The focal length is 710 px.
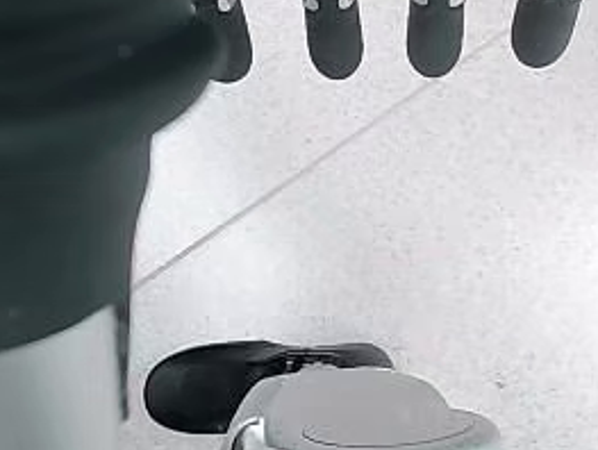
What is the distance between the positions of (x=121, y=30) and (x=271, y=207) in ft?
1.757

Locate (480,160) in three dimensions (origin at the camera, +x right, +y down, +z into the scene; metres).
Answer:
(0.154, -0.055, 0.599)

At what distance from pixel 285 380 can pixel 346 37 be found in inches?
5.83

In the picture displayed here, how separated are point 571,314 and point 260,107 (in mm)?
311

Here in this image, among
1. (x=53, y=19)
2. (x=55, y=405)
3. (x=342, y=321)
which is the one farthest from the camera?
(x=342, y=321)

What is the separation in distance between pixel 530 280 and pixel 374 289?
13.1 centimetres

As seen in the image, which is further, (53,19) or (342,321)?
(342,321)

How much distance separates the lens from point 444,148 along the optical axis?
1.970 ft

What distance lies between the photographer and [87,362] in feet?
0.238

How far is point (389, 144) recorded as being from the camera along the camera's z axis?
23.67 inches

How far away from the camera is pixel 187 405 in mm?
554

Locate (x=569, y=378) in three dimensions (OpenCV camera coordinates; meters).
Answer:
(0.221, 0.126, 0.571)

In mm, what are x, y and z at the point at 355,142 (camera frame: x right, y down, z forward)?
(48, -70, 602)

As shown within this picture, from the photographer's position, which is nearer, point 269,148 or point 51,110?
point 51,110

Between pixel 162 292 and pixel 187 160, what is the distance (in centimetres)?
11.0

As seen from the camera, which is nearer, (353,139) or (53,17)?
(53,17)

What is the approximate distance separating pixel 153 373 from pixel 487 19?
40.9 centimetres

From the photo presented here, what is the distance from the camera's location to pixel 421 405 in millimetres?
250

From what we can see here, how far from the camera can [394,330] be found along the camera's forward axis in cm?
57.7

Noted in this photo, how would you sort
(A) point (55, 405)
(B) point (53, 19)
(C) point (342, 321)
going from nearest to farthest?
(B) point (53, 19) < (A) point (55, 405) < (C) point (342, 321)

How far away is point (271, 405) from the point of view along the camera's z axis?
0.874 feet

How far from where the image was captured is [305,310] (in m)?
0.579

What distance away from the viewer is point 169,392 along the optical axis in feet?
1.826
